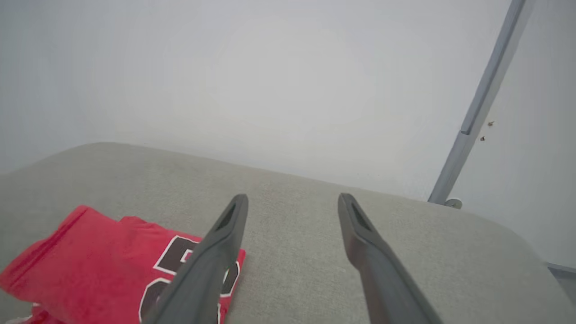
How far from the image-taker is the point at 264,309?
0.229 meters

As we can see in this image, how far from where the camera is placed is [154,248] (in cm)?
21.9

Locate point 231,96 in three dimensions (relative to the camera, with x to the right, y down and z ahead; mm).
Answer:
(-150, -172, 584)

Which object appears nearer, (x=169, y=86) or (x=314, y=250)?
(x=314, y=250)

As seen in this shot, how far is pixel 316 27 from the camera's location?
45.2 cm

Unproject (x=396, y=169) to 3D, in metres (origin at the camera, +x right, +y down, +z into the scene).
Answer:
(0.280, 0.023, 0.566)

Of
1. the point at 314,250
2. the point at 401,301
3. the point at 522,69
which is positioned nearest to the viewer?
the point at 401,301

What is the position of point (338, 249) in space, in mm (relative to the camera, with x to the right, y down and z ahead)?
(68, 120, 298)

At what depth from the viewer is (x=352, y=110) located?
52.3cm

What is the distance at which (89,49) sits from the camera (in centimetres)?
61.9

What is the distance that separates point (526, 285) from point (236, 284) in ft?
1.247

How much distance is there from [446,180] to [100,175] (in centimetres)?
78.6

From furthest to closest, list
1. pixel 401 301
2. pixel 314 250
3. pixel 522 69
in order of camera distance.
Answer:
pixel 522 69 > pixel 314 250 > pixel 401 301

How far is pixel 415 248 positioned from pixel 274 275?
0.204 m

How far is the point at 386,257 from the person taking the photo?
7.1cm

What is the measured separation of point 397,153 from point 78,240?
60.0 cm

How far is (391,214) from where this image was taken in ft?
1.225

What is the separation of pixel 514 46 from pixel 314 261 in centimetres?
53.8

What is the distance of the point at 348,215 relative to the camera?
0.089 meters

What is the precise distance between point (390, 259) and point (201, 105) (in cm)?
64.7

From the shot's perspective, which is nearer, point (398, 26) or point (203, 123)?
point (398, 26)

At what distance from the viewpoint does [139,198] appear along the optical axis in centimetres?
37.4

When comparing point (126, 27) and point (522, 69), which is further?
point (126, 27)
